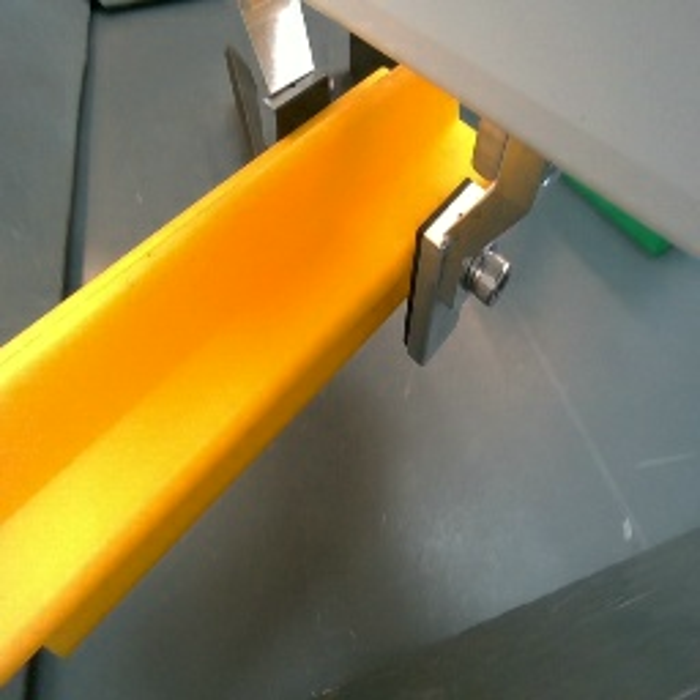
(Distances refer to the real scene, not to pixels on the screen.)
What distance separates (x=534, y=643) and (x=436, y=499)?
59mm

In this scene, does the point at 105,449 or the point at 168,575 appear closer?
the point at 105,449

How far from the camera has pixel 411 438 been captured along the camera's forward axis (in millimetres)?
209

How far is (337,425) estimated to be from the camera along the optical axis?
0.213 metres

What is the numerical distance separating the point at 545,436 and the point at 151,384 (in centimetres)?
17.9

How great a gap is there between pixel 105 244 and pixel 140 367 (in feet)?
0.641

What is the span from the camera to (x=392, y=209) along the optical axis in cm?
14.8

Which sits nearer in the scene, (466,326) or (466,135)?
(466,135)

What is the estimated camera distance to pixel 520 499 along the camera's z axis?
194mm

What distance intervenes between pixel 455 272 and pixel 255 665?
0.134 m

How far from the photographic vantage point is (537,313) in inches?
9.61

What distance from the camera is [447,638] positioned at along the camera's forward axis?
16.8cm

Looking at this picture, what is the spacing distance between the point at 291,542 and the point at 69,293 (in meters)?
0.182

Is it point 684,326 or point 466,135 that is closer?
point 466,135

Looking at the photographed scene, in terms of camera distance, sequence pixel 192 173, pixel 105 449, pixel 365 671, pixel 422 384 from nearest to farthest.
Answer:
pixel 105 449 → pixel 365 671 → pixel 422 384 → pixel 192 173

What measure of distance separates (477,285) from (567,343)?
0.451ft

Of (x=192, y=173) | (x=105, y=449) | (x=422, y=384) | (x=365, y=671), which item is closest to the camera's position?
(x=105, y=449)

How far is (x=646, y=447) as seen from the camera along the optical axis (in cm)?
20.5

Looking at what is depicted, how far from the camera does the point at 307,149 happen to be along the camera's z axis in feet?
0.466

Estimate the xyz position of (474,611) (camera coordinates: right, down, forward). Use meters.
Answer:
(0.054, 0.080, 0.173)

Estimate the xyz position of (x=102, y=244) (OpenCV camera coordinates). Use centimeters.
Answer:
(-15.6, -5.1, 27.5)

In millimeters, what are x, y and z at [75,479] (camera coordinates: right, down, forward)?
(-68, 25, 107)

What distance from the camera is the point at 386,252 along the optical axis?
0.142 meters
